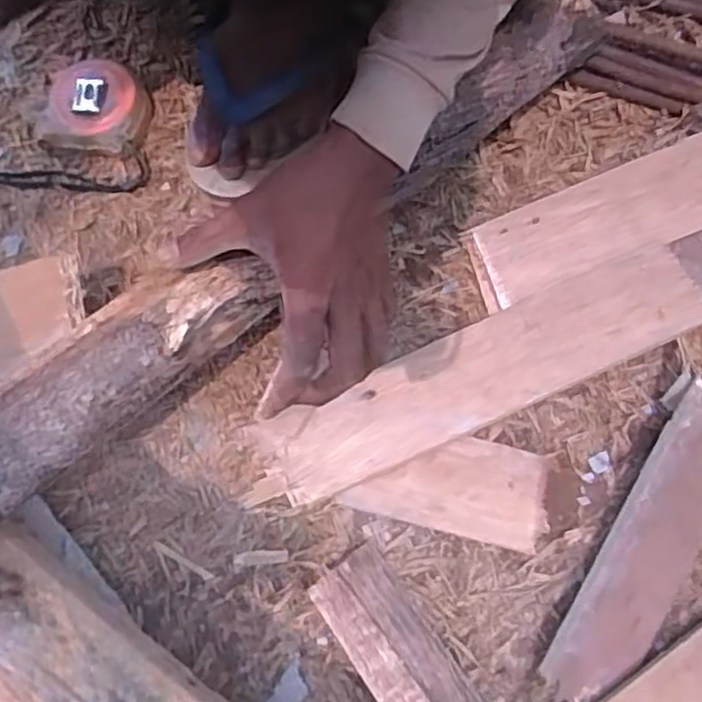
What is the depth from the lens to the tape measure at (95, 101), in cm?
59.5
